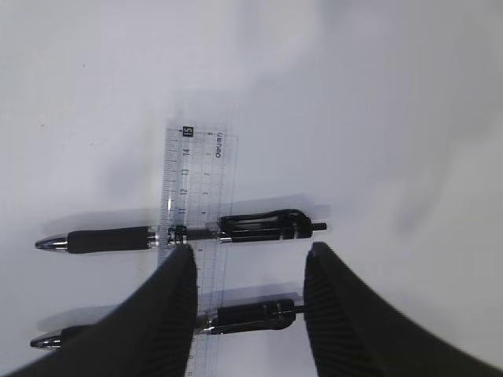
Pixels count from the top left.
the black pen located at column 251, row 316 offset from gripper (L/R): Right: 0.2 centimeters
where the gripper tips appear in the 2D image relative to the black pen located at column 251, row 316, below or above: Above
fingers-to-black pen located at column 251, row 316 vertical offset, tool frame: Down: 8.5 centimeters
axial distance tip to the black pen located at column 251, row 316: 5.9 centimeters
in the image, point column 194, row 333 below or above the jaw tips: Below
